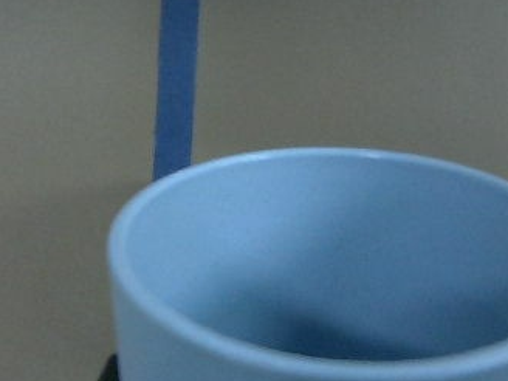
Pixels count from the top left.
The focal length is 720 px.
Which vertical way does the arm shift, in its camera's picture, to aim straight at the cup?
=> Up from the camera's view.
How far should you strafe to line up with the cup? (Unit: mm) Roughly is fine.
=> 3 mm to the right, more or less.
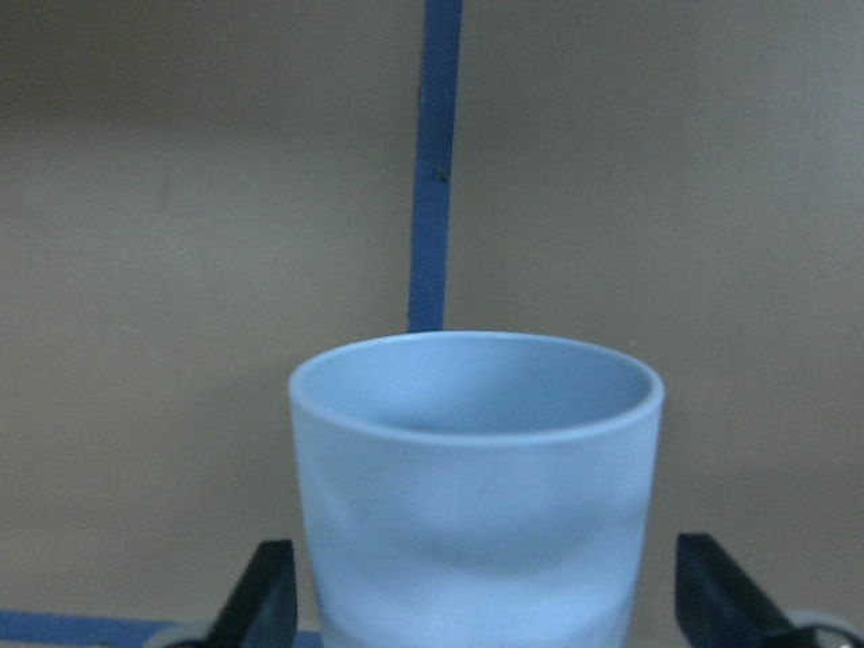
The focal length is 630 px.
Which vertical way does the arm shift, in its camera's picture, to aim straight at the cup?
=> Up from the camera's view.
How far should you strafe to line up with the cup? (Unit: mm) Roughly is fine.
=> 3 mm to the left, more or less.
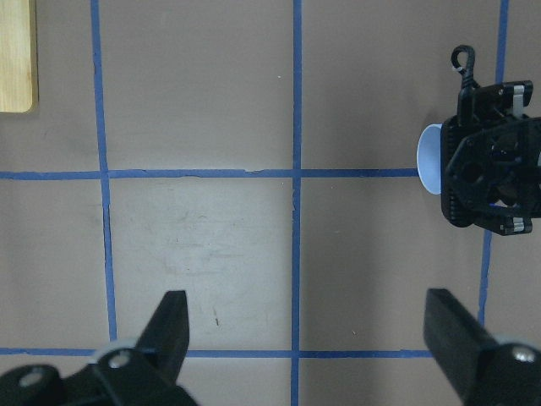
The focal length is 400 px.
Which vertical way does the arm shift, in its camera's picture, to aim straight at the cup?
=> Up from the camera's view.
How far should you strafe to line up with the cup? (Unit: mm) Roughly is fine.
=> 159 mm to the right, more or less.
